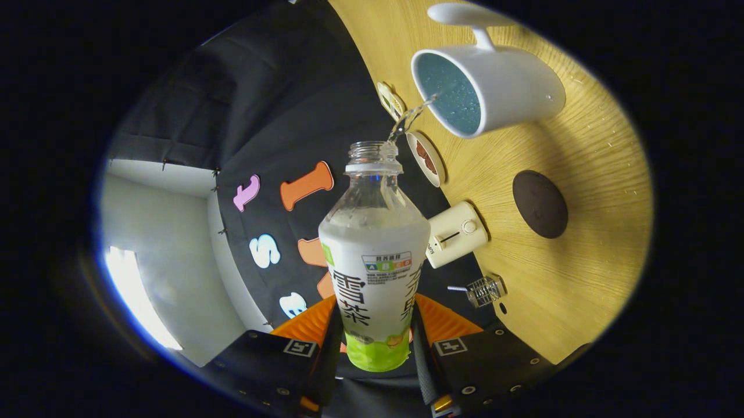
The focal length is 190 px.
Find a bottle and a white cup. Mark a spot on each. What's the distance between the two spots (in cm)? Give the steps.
Bottle: pixel (373, 230), depth ≈ 7.8 cm
White cup: pixel (494, 93), depth ≈ 6.2 cm
Difference in the image plane ≈ 9.9 cm
Depth difference = 7.8 − 6.2 = 1.6 cm
Total distance = √(difference in the image plane² + depth difference²) = √(9.9² + 1.6²) = 10.0 cm
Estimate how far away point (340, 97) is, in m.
0.813
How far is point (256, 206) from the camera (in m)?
0.946
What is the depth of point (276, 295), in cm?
91.3
